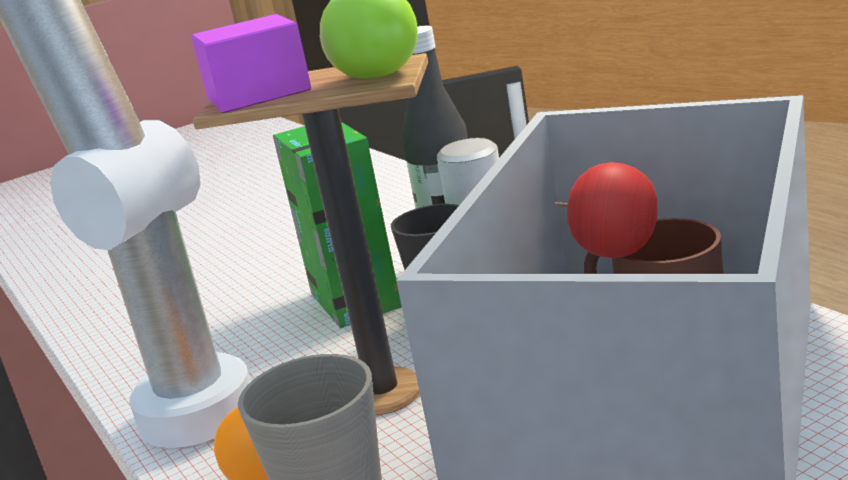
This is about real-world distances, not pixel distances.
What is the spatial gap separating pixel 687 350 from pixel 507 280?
0.325ft

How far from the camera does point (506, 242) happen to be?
71.7 cm

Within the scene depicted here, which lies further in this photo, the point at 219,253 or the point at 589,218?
the point at 219,253

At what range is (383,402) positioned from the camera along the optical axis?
765 millimetres

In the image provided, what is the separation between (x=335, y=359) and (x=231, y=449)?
0.108 meters

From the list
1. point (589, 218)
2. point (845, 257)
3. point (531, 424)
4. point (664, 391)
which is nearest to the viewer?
point (664, 391)

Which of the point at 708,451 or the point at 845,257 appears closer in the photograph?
the point at 708,451

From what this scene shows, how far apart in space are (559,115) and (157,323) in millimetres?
346

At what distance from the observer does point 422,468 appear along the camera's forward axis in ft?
2.273

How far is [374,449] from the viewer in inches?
23.76

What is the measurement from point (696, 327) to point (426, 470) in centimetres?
24.8

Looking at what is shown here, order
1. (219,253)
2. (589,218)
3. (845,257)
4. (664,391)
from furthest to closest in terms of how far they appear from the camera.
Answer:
1. (845,257)
2. (219,253)
3. (589,218)
4. (664,391)

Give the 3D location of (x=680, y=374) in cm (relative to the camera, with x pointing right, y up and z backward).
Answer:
(13.3, -7.0, -52.9)

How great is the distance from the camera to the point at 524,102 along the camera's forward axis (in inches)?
80.70

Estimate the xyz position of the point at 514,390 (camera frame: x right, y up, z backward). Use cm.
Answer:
(5.1, -8.4, -57.1)

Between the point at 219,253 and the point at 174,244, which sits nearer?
the point at 174,244

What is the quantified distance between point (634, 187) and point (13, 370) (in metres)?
1.287

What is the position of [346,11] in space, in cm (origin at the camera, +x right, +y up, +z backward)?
(-4.9, 14.5, -64.7)

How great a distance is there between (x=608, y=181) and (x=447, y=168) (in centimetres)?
21.4

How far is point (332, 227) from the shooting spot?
728 mm

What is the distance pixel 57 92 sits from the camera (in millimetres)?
691

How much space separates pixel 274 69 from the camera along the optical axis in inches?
26.34

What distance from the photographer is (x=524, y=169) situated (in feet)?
2.486
